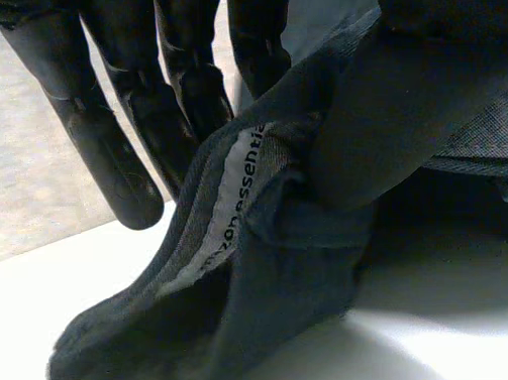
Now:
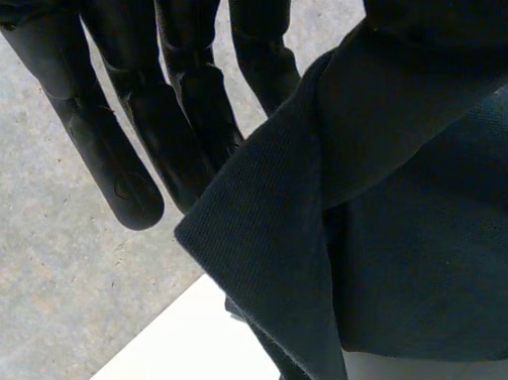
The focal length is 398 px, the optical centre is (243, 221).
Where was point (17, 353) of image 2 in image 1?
out of view
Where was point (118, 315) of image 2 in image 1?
out of view
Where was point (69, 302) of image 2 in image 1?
out of view
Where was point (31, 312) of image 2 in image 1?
out of view
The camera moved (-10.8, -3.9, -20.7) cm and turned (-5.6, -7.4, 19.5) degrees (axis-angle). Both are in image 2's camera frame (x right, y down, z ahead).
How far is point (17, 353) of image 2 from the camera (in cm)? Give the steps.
Match in image 1: out of view, so can't triangulate
Estimated depth ≈ 64.9 cm
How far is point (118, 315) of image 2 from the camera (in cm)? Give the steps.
Match in image 1: out of view, so can't triangulate
Estimated depth ≈ 70.5 cm
